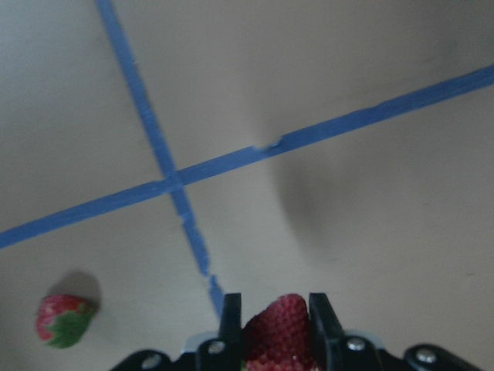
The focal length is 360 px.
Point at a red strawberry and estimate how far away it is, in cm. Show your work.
Position in the image: (64, 314)
Edges: (39, 308), (84, 331)
Apparent size = sqrt((84 - 39)^2 + (331 - 308)^2) = 51 px
Physical size: about 3.0 cm
Distance = focal length * physical size / apparent size = 360 * 3.0 / 51 = 21.2 cm
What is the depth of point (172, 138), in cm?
21.2
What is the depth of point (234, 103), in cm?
20.6
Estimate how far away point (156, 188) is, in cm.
21.8
